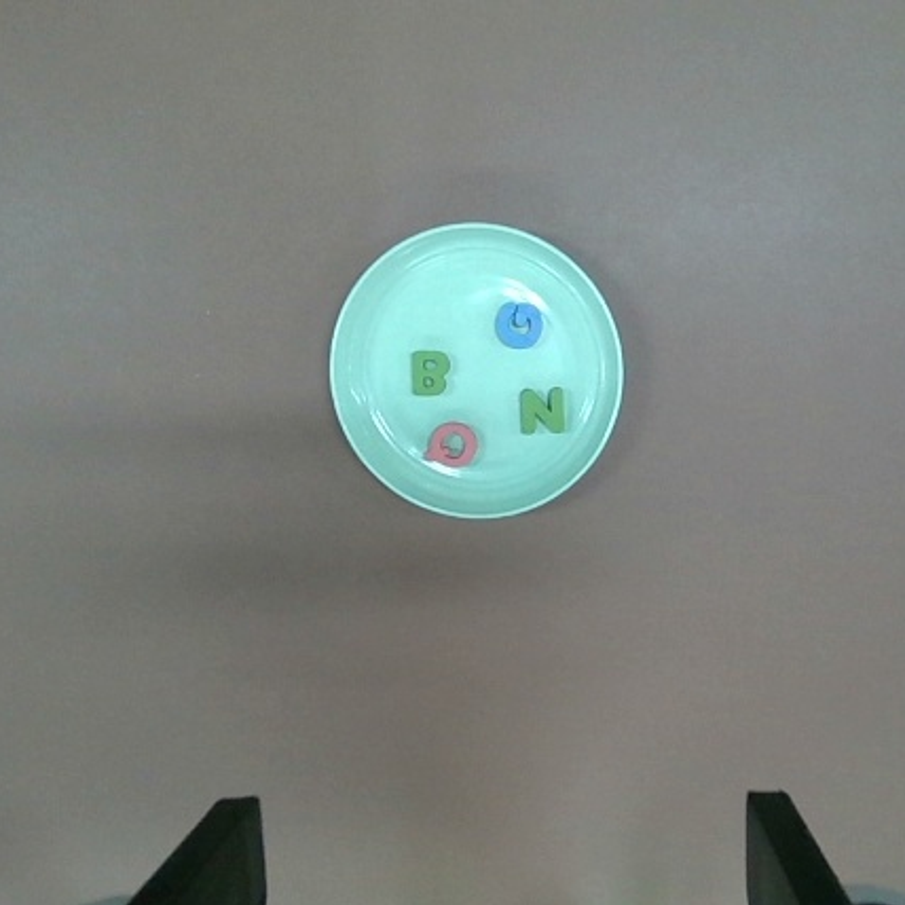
**What's the actual width across the pale green round plastic plate near (476,423), in meters?**
0.198 m

**How far away does the pale green round plastic plate near (476,423) sit from the point where this was shot, in meters?**
0.584 m

